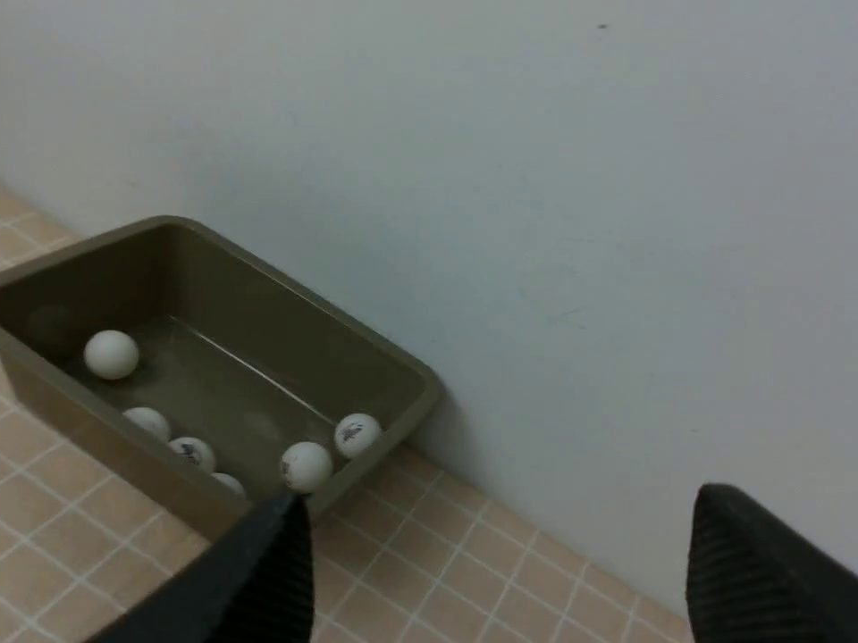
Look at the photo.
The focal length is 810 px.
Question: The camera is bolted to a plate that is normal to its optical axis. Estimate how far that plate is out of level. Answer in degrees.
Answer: 56 degrees

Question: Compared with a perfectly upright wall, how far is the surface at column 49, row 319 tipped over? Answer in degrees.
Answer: 13 degrees

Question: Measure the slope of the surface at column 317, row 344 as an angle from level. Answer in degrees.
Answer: 80 degrees

